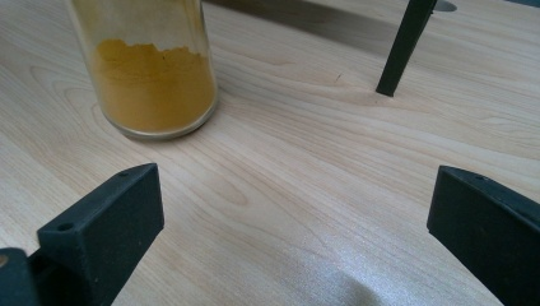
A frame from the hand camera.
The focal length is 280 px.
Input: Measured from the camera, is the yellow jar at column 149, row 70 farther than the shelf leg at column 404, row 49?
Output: Nope
